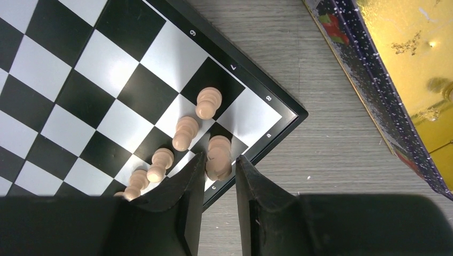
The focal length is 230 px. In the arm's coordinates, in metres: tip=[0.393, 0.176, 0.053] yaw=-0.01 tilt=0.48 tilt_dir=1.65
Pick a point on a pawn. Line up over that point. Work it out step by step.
Pawn: at (210, 95)
Spot straight below the gripper: (218, 158)
Error right in the image ≈ -0.005 m
Error up in the image ≈ 0.039 m
Image right, in the arm's axes = (cos(yaw), sin(yaw)) = (cos(-0.01), sin(-0.01)) = (1.000, -0.010)
Image up, in the arm's axes = (-sin(yaw), cos(yaw)) = (0.010, 1.000)
Move = error right × image right + error up × image up = -0.005 × (1.000, -0.010) + 0.039 × (0.010, 1.000) = (-0.005, 0.039) m
New position = tip + move = (0.393, 0.176) + (-0.005, 0.039) = (0.388, 0.215) m
Length of the move = √((-0.005)² + 0.039²) = 0.039 m
Lined up to begin with (within 0.02 m)? 0.039 ≥ 0.02, so no
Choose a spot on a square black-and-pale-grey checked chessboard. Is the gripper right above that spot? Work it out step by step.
Square black-and-pale-grey checked chessboard: at (110, 62)
Spot straight below the gripper: (218, 158)
Error right in the image ≈ -0.071 m
Error up in the image ≈ 0.057 m
Image right, in the arm's axes = (cos(yaw), sin(yaw)) = (cos(-0.01), sin(-0.01)) = (1.000, -0.010)
Image up, in the arm's axes = (-sin(yaw), cos(yaw)) = (0.010, 1.000)
Move = error right × image right + error up × image up = -0.071 × (1.000, -0.010) + 0.057 × (0.010, 1.000) = (-0.070, 0.058) m
New position = tip + move = (0.393, 0.176) + (-0.070, 0.058) = (0.323, 0.234) m
Length of the move = √((-0.070)² + 0.058²) = 0.091 m
Lined up (within 0.02 m)? 0.091 ≥ 0.02, so no
